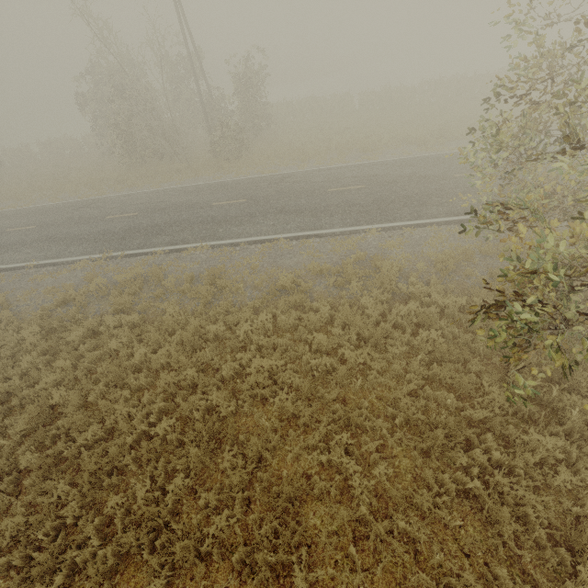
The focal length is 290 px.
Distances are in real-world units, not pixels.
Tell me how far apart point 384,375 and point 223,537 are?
4.51 m

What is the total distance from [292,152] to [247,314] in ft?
50.1

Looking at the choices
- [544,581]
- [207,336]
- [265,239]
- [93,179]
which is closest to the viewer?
[544,581]

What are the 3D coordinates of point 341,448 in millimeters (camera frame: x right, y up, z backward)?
(915, -2993, -5684)

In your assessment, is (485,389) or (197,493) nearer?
(197,493)

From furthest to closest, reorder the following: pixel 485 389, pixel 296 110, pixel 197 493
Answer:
1. pixel 296 110
2. pixel 485 389
3. pixel 197 493

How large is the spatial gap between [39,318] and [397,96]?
2931 centimetres

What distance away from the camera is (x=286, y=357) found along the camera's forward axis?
789 cm

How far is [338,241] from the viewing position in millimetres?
11312

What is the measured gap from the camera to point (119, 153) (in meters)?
21.5

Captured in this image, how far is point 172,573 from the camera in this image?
4746 millimetres

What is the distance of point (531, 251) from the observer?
424 centimetres

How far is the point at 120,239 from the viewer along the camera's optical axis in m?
13.6

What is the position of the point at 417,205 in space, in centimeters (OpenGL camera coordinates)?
(514, 368, -1222)

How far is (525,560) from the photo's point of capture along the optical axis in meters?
4.47

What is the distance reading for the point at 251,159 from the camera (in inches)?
781

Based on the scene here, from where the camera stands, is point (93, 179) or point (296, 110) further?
point (296, 110)

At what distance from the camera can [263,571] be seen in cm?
459

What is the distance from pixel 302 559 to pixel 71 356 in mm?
8048

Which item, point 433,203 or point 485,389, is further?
point 433,203
